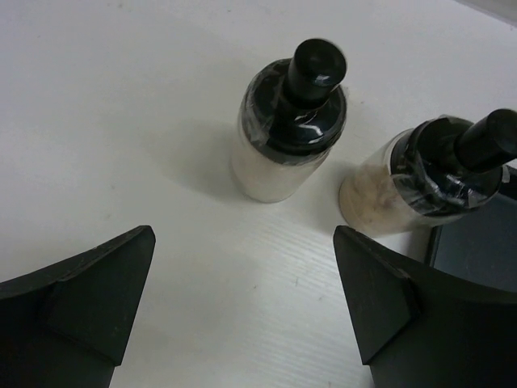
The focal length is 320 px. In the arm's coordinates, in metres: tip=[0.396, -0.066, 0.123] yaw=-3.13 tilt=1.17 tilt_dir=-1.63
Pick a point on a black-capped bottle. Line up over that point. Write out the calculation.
Black-capped bottle: at (293, 108)
Going straight down, the gripper lands at: (224, 256)
Gap right in the image ≈ 0.024 m
Gap up in the image ≈ 0.062 m
Image right, in the arm's axes = (cos(yaw), sin(yaw)) = (cos(-3.13), sin(-3.13)) = (-1.000, -0.012)
Image up, in the arm's axes = (-sin(yaw), cos(yaw)) = (0.012, -1.000)
Move = gap right × image right + gap up × image up = 0.024 × (-1.000, -0.012) + 0.062 × (0.012, -1.000) = (-0.023, -0.062) m
Target = tip + move = (0.396, -0.066) + (-0.023, -0.062) = (0.373, -0.128) m
Length of the move = √((-0.023)² + (-0.062)²) = 0.066 m
Lined up already (within 0.02 m)? 0.066 ≥ 0.02, so no
